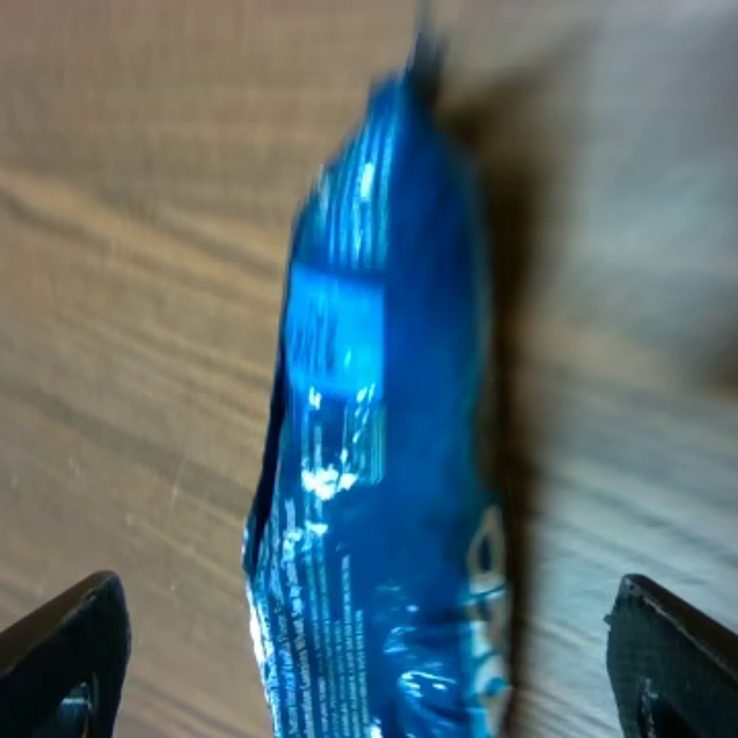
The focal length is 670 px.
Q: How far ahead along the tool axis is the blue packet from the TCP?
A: around 2.6 cm
